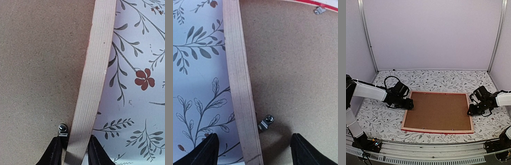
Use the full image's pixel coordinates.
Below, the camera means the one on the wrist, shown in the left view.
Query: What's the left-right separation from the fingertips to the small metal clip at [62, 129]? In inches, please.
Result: 0.4 in to the left
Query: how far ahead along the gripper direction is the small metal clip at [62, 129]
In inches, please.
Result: 0.3 in
